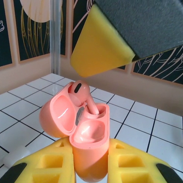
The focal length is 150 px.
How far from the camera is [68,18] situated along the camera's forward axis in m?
0.770

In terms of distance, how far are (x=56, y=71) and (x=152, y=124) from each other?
0.612 m

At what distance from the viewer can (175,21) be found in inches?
2.76

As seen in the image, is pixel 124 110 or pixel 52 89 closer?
pixel 124 110

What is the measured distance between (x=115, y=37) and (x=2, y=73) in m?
0.674

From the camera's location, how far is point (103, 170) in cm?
8.1

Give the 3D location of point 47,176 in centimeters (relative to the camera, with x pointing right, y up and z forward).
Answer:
(-1.9, -3.6, 6.2)

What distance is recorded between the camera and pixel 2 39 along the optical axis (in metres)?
0.579

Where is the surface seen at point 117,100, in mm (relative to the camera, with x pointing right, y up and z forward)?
(117, -39, 693)

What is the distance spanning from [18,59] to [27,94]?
0.171 m

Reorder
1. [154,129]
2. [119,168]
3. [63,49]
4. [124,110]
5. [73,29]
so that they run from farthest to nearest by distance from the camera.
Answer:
[63,49] → [73,29] → [124,110] → [154,129] → [119,168]

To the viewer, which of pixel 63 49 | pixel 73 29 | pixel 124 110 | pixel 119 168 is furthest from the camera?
pixel 63 49

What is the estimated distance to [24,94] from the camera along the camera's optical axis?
0.647 meters

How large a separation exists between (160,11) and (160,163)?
2.71 inches

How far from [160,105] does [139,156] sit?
2.353 feet

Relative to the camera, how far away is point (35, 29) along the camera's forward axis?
0.715 m

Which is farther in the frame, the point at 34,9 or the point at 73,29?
the point at 73,29

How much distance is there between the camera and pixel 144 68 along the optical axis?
27.46 inches

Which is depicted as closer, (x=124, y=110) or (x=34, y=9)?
(x=124, y=110)

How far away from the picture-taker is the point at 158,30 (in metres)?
0.071

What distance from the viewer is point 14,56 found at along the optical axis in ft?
2.130

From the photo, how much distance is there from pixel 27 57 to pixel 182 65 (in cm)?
69.3

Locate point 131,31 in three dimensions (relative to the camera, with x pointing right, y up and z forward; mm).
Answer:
(19, 28, 71)
